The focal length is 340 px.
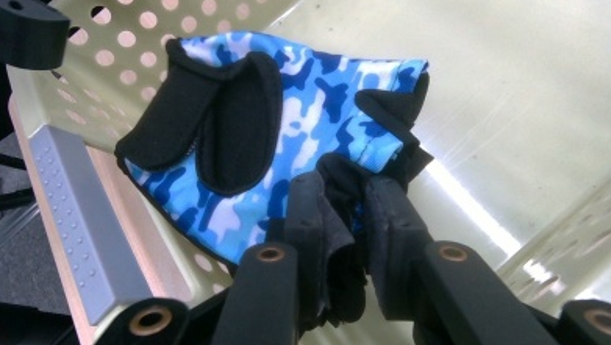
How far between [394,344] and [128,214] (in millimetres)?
112

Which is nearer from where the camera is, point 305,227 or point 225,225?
point 305,227

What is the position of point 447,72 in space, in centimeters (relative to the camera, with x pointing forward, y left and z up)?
(16.5, -6.9, 4.9)

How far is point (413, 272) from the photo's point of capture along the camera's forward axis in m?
0.070

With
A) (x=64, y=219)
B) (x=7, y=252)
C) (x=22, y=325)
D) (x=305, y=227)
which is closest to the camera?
(x=305, y=227)

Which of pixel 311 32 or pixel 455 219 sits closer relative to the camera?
pixel 455 219

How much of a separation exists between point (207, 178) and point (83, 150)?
56mm

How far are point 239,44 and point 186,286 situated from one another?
8.6 cm

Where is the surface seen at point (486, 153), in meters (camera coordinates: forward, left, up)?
(0.146, -0.079, 0.008)

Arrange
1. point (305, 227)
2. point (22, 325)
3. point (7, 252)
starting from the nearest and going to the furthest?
point (305, 227) → point (22, 325) → point (7, 252)

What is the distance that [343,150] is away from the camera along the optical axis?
8.9cm

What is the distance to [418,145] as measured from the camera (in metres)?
0.084

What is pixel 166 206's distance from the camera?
127 mm

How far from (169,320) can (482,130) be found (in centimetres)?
14.5

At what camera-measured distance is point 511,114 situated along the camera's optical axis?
148 mm

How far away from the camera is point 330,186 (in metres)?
0.089

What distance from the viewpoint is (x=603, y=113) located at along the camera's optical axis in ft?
0.445

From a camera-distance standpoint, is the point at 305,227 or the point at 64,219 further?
the point at 64,219

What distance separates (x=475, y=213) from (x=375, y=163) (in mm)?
80

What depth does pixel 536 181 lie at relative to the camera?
13.6cm

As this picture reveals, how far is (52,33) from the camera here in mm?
101

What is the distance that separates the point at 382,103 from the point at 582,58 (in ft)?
0.381

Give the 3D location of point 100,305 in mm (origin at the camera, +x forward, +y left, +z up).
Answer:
(89, 54, -35)
